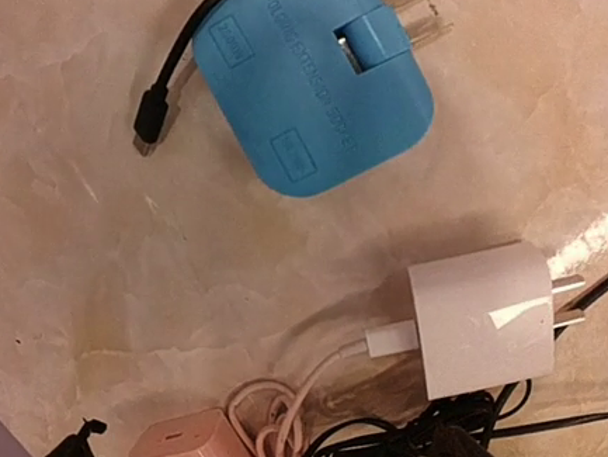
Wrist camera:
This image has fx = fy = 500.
Estimate, in the real 3D scene, the distance from the spot at (24,89) to the spot at (27,335). Measure in cm.
Around 10.8 centimetres

What's the distance to the spot at (24,89) from the camera position (cm)?
Around 16.3 centimetres

What's the camera's distance to the spot at (49,290) (cm)?
Around 18.6 centimetres

Distance of the spot at (70,161) from the lens (cm)?
Around 16.9 centimetres

What is the distance between the camera and the spot at (287,405) (cm)?
Around 18.4 centimetres

Can you tell how far the spot at (27,335) is from the camera (cm)?
Around 19.5 centimetres

